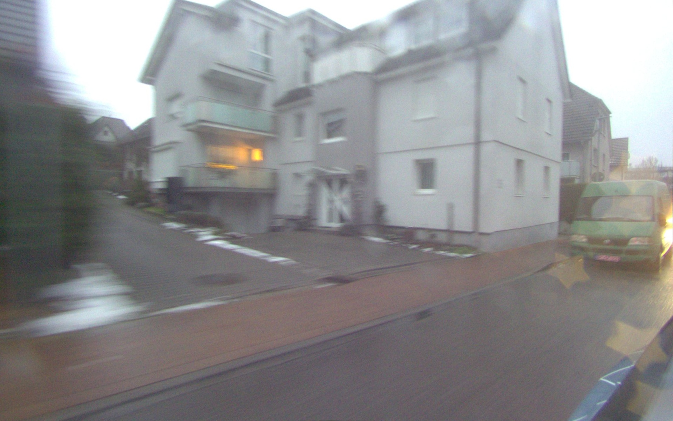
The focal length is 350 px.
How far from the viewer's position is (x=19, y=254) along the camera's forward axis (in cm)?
406

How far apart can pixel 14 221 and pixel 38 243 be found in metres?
0.42

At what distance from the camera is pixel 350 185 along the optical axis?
1354 centimetres

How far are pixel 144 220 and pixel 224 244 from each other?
711 cm

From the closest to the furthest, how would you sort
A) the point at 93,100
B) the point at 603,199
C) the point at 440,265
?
the point at 93,100 → the point at 440,265 → the point at 603,199

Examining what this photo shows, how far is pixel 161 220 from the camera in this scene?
15030 millimetres

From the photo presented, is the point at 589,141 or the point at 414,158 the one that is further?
the point at 589,141

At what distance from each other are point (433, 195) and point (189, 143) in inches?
487

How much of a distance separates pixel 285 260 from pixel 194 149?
11148 millimetres

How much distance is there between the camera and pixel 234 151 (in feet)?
60.1

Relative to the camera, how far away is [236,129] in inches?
644

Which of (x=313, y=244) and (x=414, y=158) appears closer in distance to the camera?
(x=313, y=244)

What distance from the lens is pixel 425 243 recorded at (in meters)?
10.8

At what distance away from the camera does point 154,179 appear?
2061 cm

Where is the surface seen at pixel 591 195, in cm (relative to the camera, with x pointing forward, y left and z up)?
(1035, -772, 32)

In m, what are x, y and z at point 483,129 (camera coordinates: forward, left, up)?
(10.88, -4.74, 2.31)

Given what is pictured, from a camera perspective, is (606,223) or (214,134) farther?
(214,134)

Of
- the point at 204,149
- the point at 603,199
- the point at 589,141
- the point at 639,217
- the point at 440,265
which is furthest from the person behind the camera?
the point at 589,141

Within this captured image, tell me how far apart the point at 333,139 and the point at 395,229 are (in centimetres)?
442

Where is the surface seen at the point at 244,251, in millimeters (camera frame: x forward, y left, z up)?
(9261, 2340, -1147)

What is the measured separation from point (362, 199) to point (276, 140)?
23.3 ft

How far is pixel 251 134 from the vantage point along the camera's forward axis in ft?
57.6

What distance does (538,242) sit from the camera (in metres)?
13.7
